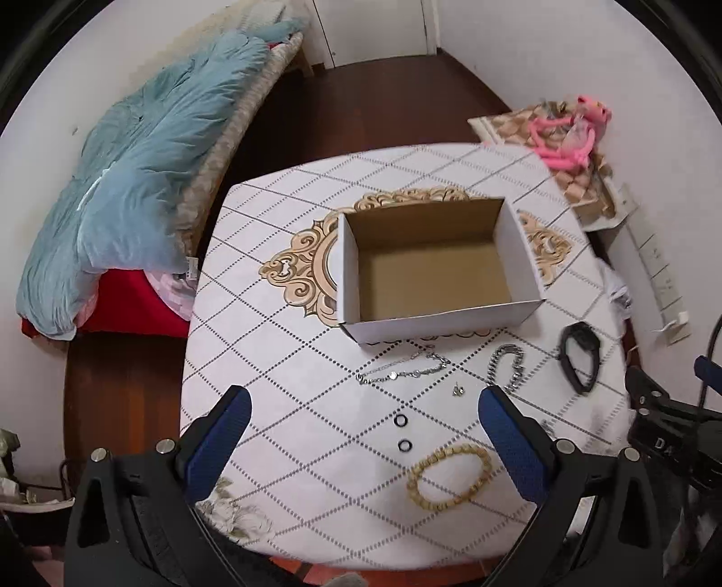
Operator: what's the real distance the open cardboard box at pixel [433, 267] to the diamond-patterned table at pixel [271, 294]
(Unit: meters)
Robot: Approx. 0.201 m
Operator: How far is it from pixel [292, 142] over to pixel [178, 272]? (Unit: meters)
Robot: Approx. 1.109 m
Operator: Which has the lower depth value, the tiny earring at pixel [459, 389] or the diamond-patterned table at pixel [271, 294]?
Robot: The tiny earring
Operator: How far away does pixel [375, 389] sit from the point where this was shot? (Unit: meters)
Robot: Approx. 0.271 m
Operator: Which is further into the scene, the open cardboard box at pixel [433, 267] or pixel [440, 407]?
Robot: The open cardboard box at pixel [433, 267]
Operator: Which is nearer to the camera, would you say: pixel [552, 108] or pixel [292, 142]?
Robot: Pixel [552, 108]
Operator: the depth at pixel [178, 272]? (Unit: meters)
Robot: Approx. 0.443 m
